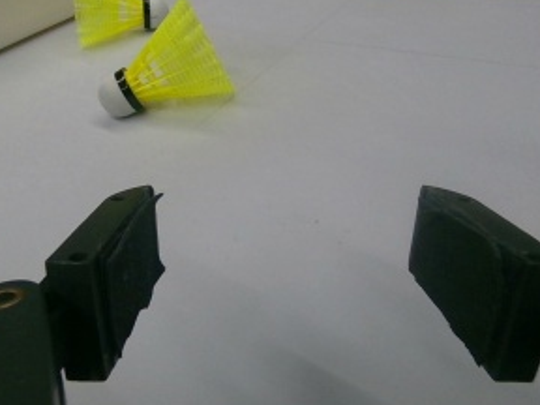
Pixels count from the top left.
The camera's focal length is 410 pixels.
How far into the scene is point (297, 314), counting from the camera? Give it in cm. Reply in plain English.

The range from the camera to point (297, 314) is 14.5 centimeters.

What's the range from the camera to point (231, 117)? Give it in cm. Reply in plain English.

The camera is separated from point (231, 117) by 24.6 centimeters.

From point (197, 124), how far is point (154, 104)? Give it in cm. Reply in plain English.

A string stretched from point (197, 124) to point (154, 104) would measure 4.4 centimeters.

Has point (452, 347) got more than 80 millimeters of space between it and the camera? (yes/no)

yes

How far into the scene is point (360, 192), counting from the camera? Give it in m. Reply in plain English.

Point (360, 192) sits 0.188 meters from the camera.

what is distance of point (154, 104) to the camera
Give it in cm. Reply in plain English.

Seen from the camera, point (154, 104) lies at a depth of 26.7 centimeters.

